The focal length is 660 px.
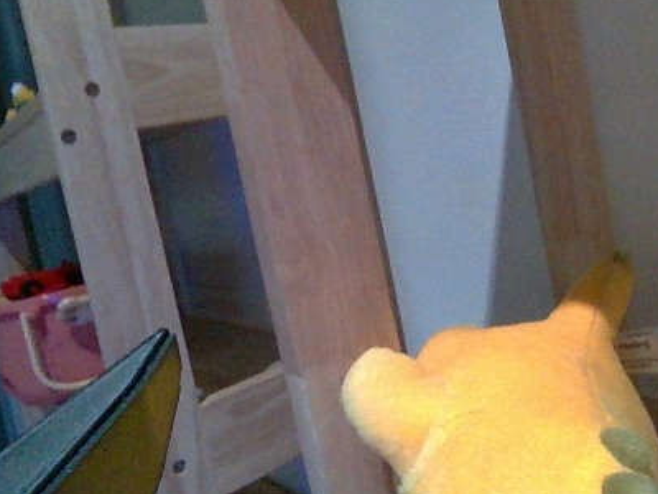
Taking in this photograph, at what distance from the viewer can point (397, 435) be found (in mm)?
252

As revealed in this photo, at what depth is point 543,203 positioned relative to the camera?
0.459 m

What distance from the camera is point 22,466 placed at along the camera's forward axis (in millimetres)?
75

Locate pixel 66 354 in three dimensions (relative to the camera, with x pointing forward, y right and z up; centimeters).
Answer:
(68.0, -25.8, -10.6)

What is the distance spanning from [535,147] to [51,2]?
33.0 cm

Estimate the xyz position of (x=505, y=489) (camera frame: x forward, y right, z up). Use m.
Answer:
(0.205, 0.056, -0.076)

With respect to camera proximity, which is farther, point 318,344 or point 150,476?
point 318,344

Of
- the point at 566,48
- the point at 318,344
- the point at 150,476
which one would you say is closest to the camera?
the point at 150,476

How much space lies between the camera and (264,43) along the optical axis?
0.306 m

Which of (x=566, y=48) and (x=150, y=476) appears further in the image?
(x=566, y=48)

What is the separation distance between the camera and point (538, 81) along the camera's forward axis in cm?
45.6

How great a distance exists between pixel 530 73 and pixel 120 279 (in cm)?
31.1

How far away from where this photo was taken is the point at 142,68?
1.498ft

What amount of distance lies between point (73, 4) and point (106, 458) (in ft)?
1.304

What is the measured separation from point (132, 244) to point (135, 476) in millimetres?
362

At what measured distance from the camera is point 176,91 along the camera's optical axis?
1.545 ft

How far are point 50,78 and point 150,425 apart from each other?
370 millimetres

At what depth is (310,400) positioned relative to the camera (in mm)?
322

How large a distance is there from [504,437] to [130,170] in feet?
1.002

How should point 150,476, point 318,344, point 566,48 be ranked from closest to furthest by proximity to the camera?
point 150,476, point 318,344, point 566,48

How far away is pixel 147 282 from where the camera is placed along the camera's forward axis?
1.440ft

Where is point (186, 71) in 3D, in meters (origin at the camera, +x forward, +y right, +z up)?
(0.474, -0.101, 0.126)

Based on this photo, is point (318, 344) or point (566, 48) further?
point (566, 48)
